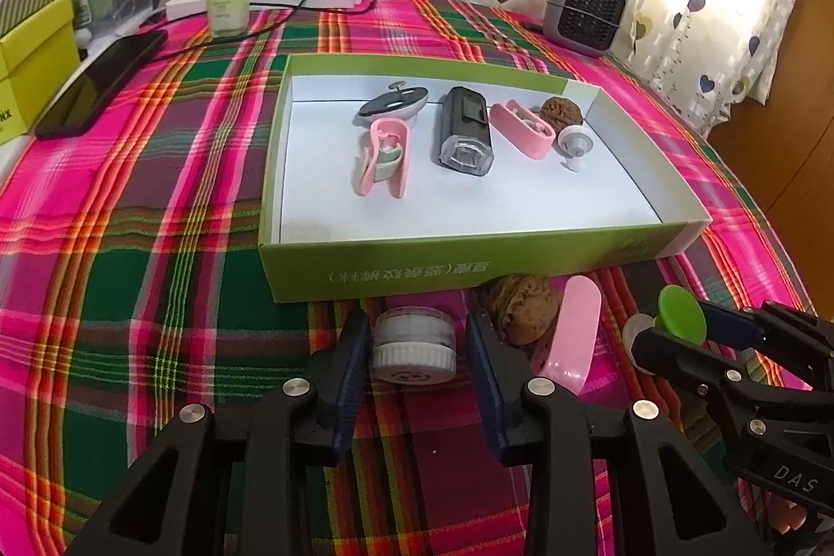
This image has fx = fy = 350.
### First claim: the black light at <464, 127> is closer to the camera than the small white jar at <414, 345>. Second claim: the small white jar at <414, 345> is closer to the camera than the black light at <464, 127>. Which should be rejected, the second claim or the first claim?
1. the first claim 2. the second claim
1. the first claim

### With a barrier placed midway between the small grey fan heater at <587, 6> and the small white jar at <414, 345>, which side of it in the image, left or right, would the arm reach to grab the small white jar at <414, 345>?
1. left 2. right
1. left

### Is the small grey fan heater at <587, 6> closer to the right or left edge of the photo?
1. right 2. left
1. right

### If you widened the canvas to add room next to the pink clip at <572, 333> on the side away from the small white jar at <414, 345>, which edge would you extend, right or left?
1. left 2. right
2. right

### Which half of the picture would contain the pink clip at <572, 333>, left or right, after a flip that keeps the left and right edges where they are?
1. left 2. right
2. right

